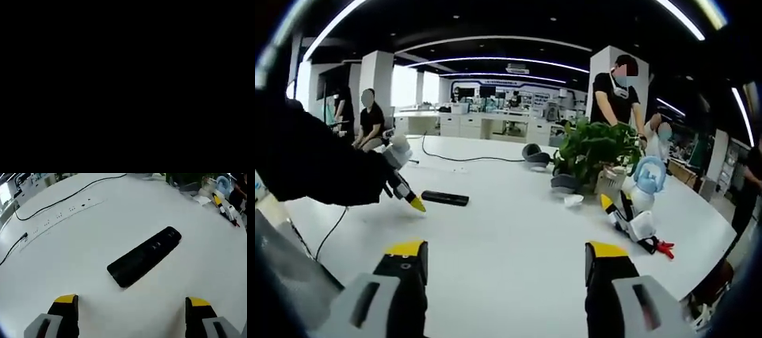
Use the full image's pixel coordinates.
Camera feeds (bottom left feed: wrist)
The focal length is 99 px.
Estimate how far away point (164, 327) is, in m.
0.102
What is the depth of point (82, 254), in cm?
15.3
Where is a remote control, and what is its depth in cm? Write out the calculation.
Pixel: (144, 256)
Edges: (139, 244), (154, 267)
Size in pixels = sqrt((154 - 139)**2 + (267 - 244)**2) = 27 px
Actual size ~ 4.3 cm
Distance = focal length * actual size / size in pixels = 99 * 4.3 / 27 = 15.8 cm
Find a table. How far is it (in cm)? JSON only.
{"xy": [71, 244], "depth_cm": 16.1}
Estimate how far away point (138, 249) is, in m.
0.157
